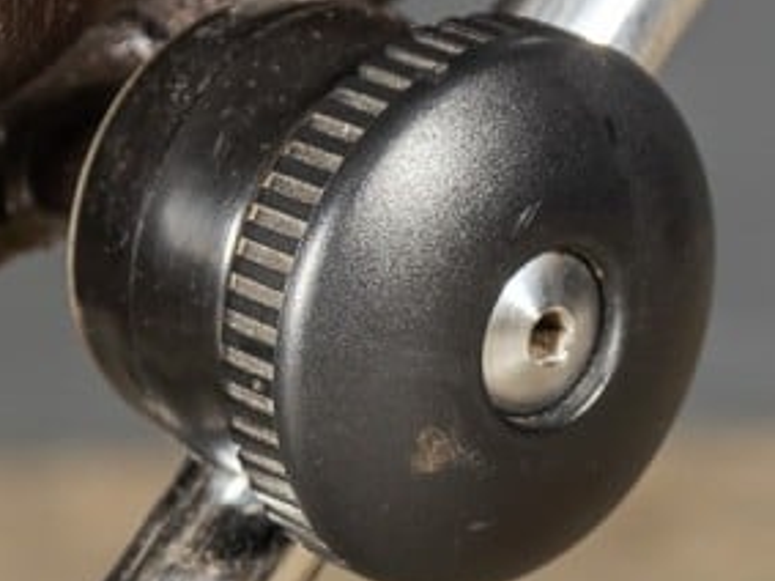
how wide the black plastic knob at (x=401, y=275) is (millimetres)? -> 70 mm
At what distance from the camera does the black plastic knob at (x=401, y=275) appear (millimetres)? -> 562 mm
What distance is the silver screw at (x=543, y=335) from the camera at (millimetres)? -> 576 mm
